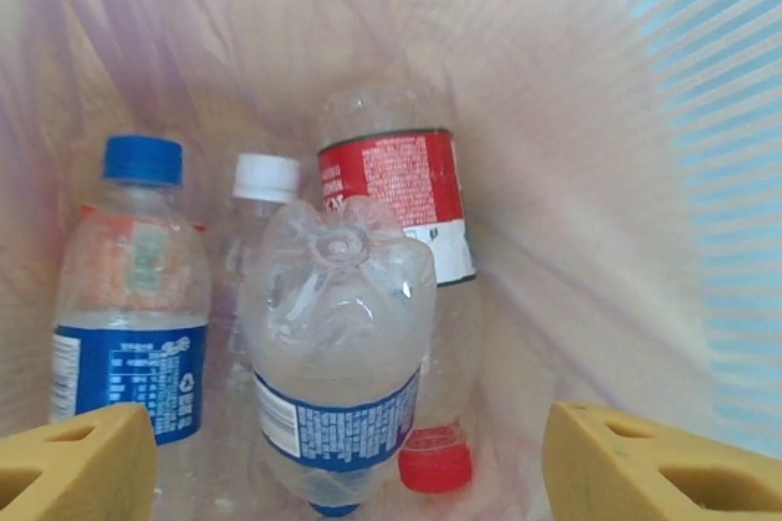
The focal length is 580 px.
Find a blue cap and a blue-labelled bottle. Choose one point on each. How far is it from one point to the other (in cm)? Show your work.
Blue cap: pixel (136, 159), depth ≈ 22.6 cm
Blue-labelled bottle: pixel (133, 296), depth ≈ 20.8 cm
Offset across the image ≈ 5.1 cm
Depth offset = 22.6 - 20.8 = 1.8 cm
Total distance = sqrt(offset across the image^2 + depth offset^2) = sqrt(5.1^2 + 1.8^2) = 5.4 cm
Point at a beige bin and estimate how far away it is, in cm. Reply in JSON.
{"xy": [614, 22], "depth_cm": 17.3}
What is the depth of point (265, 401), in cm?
19.7
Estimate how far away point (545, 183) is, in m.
0.223
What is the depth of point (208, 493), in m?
0.236
